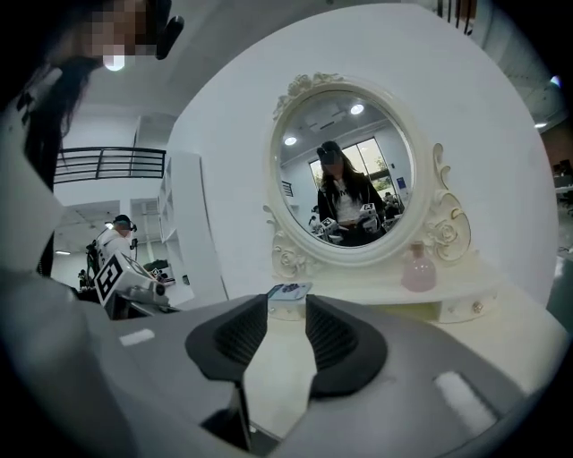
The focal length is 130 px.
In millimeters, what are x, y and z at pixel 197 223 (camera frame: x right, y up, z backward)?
(-676, 34, -916)

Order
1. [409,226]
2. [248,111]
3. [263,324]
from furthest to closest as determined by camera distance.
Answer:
1. [248,111]
2. [409,226]
3. [263,324]

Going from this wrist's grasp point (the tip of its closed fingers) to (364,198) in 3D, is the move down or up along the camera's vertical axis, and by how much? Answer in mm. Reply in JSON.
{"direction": "up", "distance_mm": 144}

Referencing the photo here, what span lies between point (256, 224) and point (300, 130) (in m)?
0.454

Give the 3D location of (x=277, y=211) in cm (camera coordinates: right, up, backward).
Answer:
(-3.6, 6.1, -50.5)

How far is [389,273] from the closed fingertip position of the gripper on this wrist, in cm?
37.1

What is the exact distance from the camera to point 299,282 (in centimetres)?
47.7

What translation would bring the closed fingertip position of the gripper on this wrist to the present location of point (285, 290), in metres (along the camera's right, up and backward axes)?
(0.002, -0.162, -0.332)

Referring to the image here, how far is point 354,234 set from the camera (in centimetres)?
39.8

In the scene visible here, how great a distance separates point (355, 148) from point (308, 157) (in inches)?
6.51

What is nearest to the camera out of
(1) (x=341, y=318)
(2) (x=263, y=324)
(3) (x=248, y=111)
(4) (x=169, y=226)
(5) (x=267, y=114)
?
(1) (x=341, y=318)

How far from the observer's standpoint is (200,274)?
85.4cm

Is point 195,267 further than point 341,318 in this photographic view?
Yes

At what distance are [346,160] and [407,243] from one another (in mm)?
304

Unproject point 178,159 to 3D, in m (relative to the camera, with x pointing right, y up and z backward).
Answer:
(-0.876, 0.552, -0.854)

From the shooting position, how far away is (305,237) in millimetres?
459

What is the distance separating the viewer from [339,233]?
0.424 m

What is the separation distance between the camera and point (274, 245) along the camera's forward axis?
0.539 meters

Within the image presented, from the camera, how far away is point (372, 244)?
0.353 m

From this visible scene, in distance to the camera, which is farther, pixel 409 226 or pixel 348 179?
pixel 348 179

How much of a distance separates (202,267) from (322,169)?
99.2cm

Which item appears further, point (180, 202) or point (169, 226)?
point (169, 226)

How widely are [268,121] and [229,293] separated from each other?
1.159 meters

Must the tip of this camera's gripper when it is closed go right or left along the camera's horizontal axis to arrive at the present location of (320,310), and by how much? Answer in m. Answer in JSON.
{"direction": "right", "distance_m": 0.030}

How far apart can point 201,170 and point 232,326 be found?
1.300 meters

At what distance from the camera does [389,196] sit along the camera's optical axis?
13.07 inches

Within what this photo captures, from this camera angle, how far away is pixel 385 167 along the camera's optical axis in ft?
1.081
